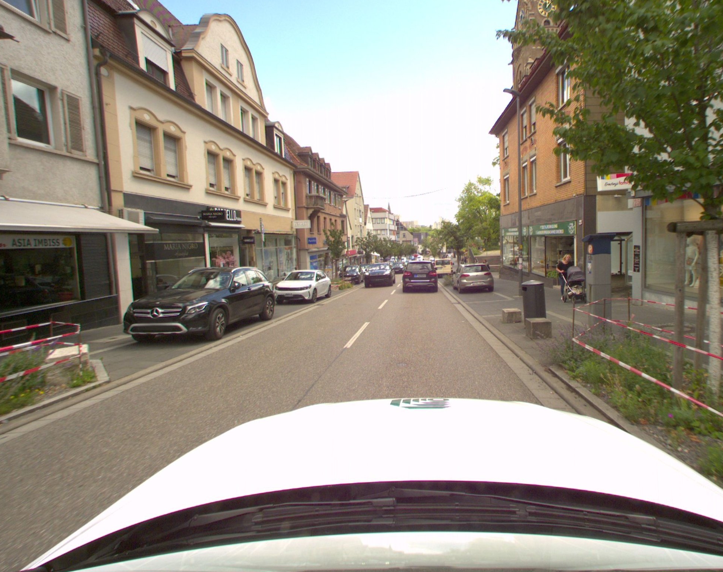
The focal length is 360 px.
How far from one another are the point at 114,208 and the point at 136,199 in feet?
3.26

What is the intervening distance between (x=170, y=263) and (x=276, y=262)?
9.40 metres

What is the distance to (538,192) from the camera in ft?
57.1

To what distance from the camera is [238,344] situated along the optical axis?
844 centimetres

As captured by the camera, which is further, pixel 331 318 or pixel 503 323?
pixel 331 318

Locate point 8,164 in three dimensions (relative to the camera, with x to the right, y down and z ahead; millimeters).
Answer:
(-7014, -2460, 8326)

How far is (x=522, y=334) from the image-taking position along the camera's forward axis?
7.23 metres

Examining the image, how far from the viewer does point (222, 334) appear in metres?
9.03

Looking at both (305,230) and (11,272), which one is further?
(305,230)

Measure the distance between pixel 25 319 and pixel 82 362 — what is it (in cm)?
482

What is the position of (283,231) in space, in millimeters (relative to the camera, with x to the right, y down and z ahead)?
(-5160, -3764, 25718)

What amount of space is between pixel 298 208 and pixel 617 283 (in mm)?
24011

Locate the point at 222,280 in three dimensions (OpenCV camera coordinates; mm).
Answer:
(-4267, -213, 12231)

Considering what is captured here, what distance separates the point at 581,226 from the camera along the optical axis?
12.7 m

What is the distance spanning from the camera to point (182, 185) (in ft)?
49.4

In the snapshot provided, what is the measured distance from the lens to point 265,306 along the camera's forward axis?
11480 millimetres

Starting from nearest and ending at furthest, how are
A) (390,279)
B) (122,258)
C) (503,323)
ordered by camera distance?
(503,323) < (122,258) < (390,279)

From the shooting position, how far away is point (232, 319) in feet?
31.7

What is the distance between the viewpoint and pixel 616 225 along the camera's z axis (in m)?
12.2

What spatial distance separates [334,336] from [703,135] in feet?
23.0

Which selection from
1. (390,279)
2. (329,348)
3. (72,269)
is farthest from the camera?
(390,279)

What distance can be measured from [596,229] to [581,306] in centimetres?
982

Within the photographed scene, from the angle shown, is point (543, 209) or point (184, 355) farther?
point (543, 209)
